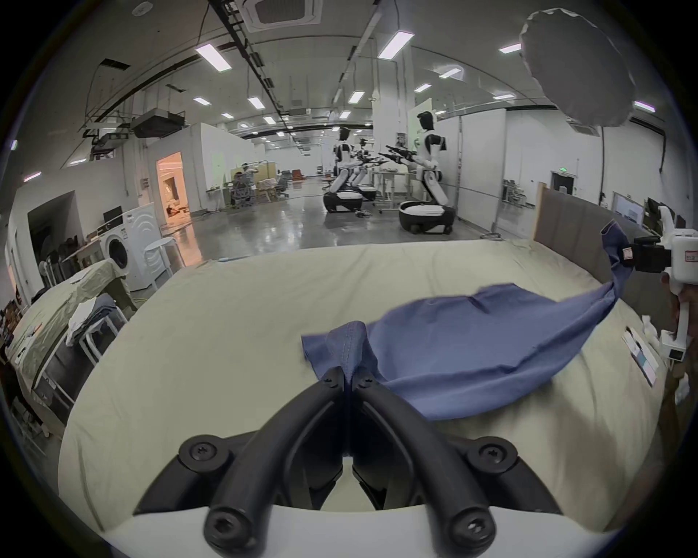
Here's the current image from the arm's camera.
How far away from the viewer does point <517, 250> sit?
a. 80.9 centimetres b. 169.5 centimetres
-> a
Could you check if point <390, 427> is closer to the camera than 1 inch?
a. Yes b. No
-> b
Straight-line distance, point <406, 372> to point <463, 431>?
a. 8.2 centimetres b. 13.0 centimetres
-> b
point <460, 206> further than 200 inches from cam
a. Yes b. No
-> b
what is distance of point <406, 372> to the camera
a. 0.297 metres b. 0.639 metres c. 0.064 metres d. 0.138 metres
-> a
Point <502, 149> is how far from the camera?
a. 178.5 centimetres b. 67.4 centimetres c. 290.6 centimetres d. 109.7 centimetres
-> a
